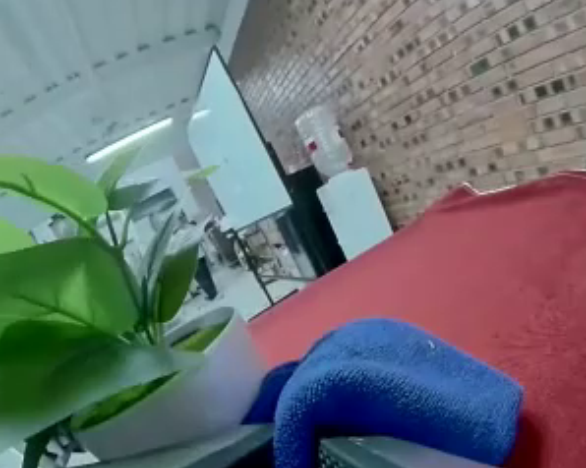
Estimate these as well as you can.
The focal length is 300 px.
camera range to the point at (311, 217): 3.34 m
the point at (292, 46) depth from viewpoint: 2.89 m
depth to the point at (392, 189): 2.65 m
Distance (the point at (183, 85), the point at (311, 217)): 4.25 m
